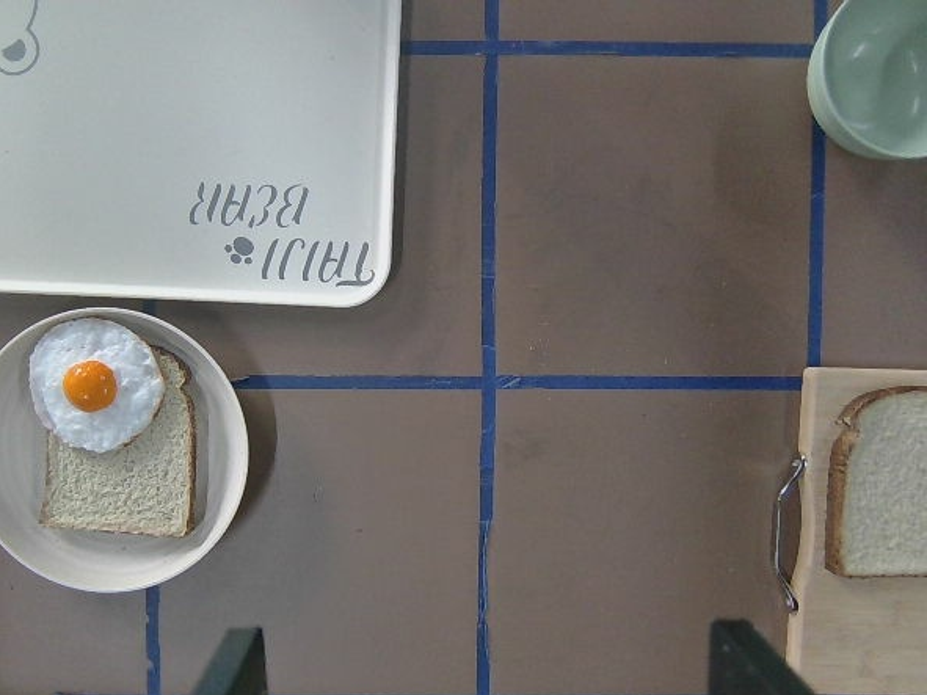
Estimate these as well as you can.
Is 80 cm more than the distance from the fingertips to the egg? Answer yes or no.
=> Yes.
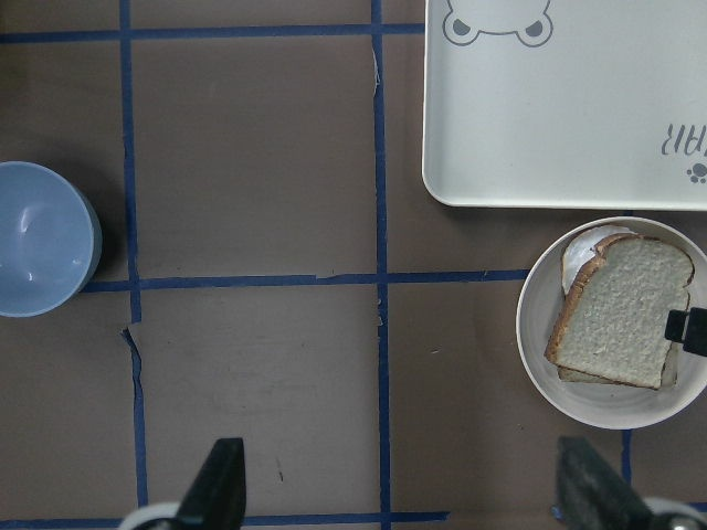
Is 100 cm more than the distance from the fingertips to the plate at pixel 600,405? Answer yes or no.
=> Yes.
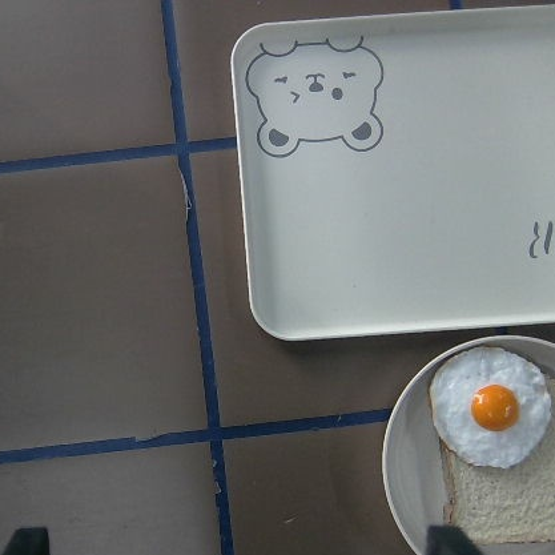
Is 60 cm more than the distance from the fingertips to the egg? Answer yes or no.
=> Yes.
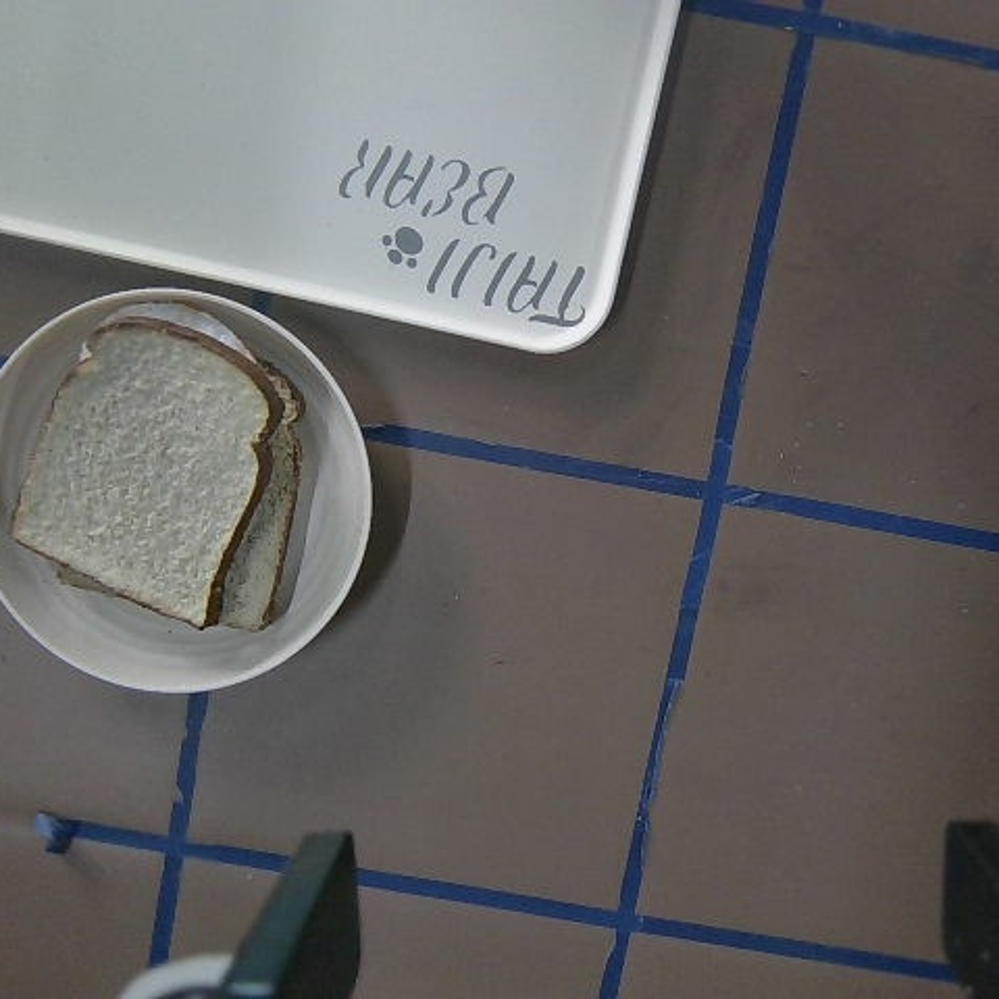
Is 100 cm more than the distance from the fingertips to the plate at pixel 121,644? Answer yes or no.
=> Yes.
